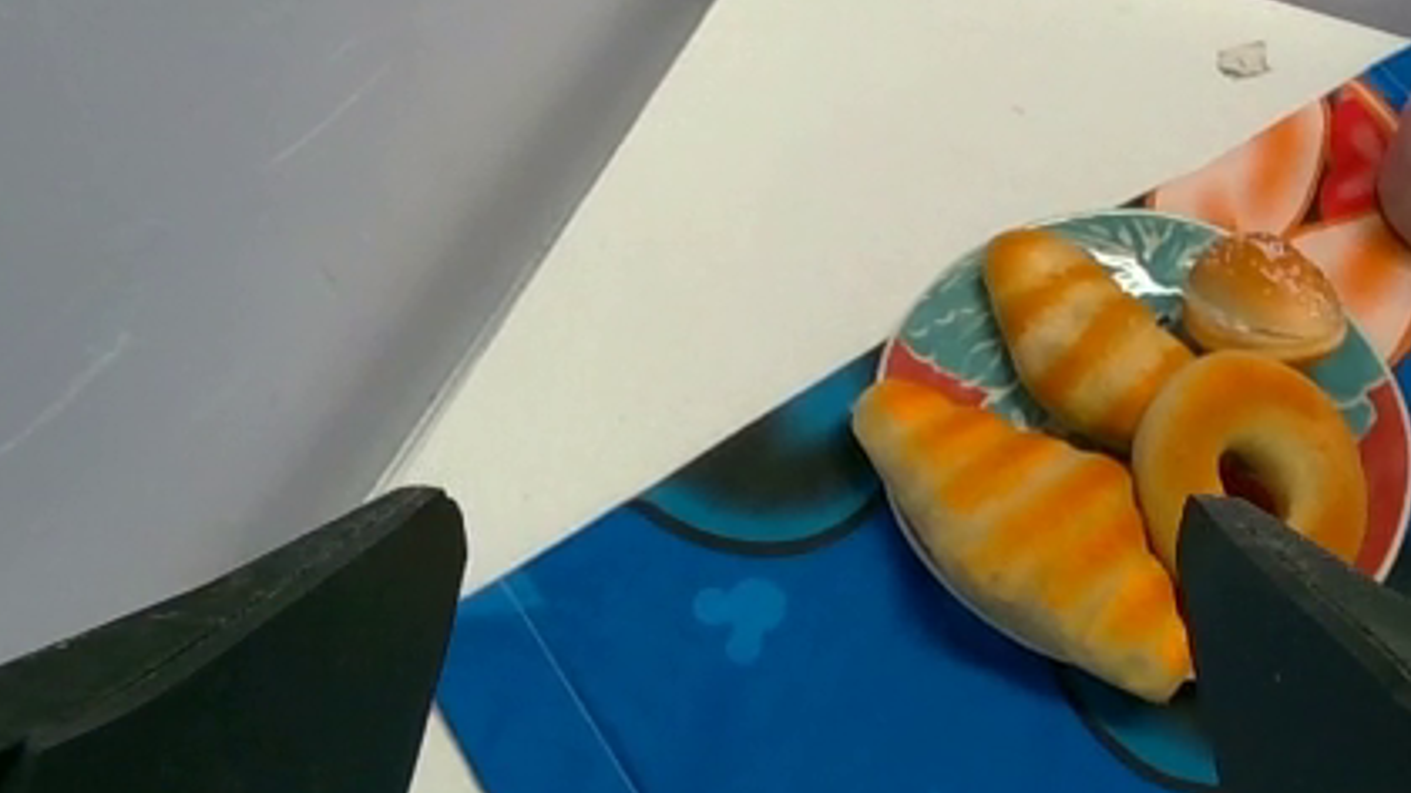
**If one sentence says the similar pastry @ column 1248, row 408 is not left of centre and another says the similar pastry is not right of centre, which sentence is correct, the first or the second?**
the first

**Which half of the picture (right or left) would you mask so that the similar pastry stays visible?**
left

